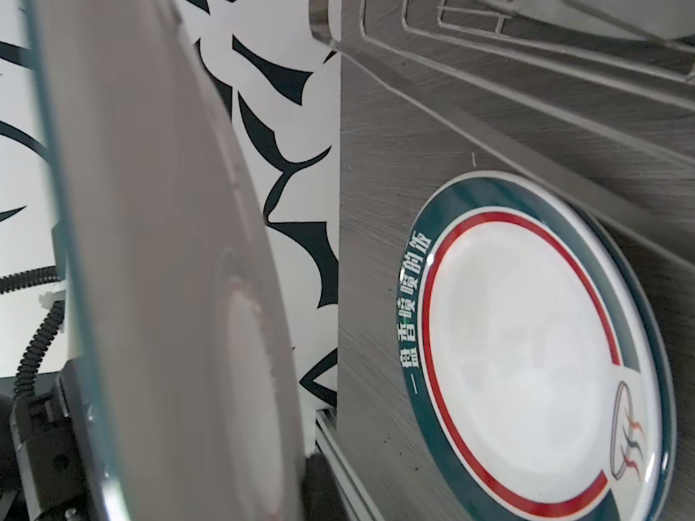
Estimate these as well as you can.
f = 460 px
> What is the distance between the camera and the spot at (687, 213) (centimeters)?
21.1 centimeters.
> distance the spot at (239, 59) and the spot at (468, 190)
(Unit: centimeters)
38.3 centimeters.
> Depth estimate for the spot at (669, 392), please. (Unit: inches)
7.9 inches.
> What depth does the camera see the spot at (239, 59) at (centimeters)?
54.6 centimeters.
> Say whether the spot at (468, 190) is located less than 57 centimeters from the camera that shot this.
Yep.
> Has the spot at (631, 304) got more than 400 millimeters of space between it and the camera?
Nope.
